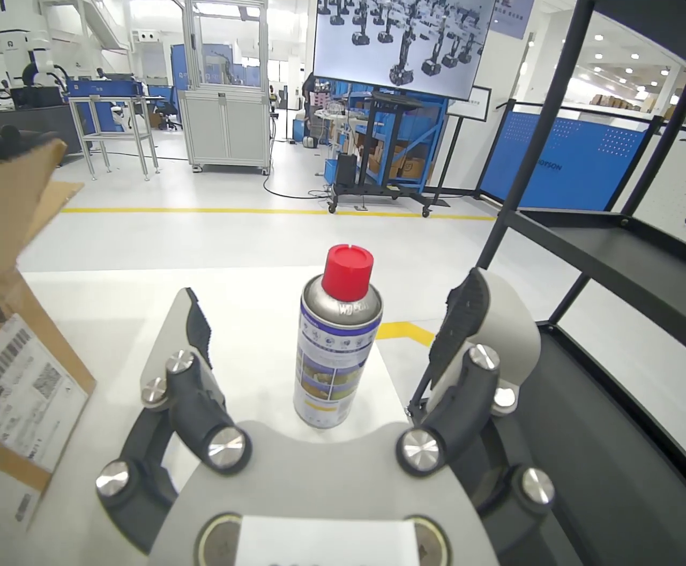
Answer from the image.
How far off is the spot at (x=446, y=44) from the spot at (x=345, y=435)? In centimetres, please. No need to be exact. Approx. 277 cm
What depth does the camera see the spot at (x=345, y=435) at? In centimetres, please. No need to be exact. Approx. 25 cm
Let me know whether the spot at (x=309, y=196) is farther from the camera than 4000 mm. Nope
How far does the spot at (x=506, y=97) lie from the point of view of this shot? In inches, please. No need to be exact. Approx. 99 in
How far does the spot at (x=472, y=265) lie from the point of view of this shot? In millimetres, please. Approx. 1827 mm
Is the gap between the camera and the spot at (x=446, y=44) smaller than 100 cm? Nope
